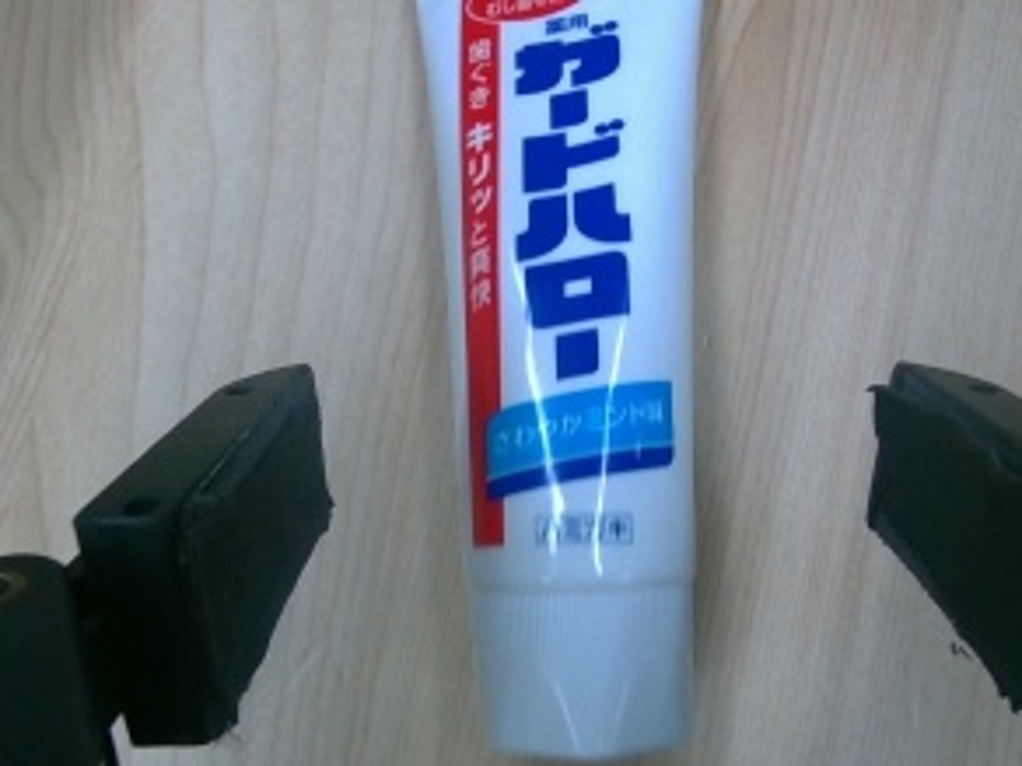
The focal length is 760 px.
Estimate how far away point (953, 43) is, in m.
0.16
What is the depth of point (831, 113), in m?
0.16
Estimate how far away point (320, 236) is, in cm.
16.2
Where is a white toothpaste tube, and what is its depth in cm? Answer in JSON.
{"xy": [558, 75], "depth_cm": 14.1}
